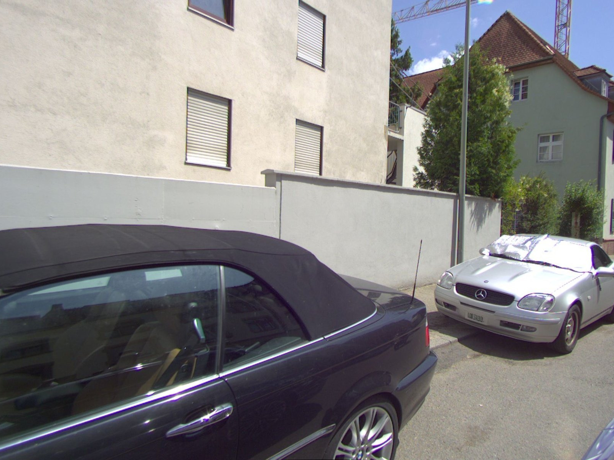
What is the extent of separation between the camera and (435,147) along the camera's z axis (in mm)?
10403

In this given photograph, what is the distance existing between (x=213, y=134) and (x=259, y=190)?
270 cm

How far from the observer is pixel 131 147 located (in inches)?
249

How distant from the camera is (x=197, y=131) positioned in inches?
282

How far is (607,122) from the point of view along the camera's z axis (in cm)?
1743

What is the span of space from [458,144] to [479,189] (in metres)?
1.27

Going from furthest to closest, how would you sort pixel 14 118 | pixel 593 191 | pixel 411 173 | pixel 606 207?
pixel 606 207 → pixel 593 191 → pixel 411 173 → pixel 14 118

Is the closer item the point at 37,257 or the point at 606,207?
the point at 37,257

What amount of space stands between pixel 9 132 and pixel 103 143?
113 cm

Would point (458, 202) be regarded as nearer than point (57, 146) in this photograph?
No

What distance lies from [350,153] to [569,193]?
11.3 meters

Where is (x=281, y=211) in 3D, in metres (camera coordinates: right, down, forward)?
(-0.37, -0.26, 5.56)

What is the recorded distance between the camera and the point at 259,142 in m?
8.14

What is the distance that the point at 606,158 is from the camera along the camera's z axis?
57.4 ft

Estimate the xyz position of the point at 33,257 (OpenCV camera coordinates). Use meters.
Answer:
(-0.91, 0.09, 1.30)

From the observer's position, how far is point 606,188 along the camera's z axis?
1747cm

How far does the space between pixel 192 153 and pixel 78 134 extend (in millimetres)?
1855

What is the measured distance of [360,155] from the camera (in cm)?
1058

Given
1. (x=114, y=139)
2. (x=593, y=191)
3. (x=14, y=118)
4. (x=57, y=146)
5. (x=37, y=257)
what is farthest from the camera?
(x=593, y=191)

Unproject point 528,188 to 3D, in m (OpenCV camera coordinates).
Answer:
(7.35, -1.35, 12.35)

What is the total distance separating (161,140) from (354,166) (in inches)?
210

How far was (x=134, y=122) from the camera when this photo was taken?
6340 mm
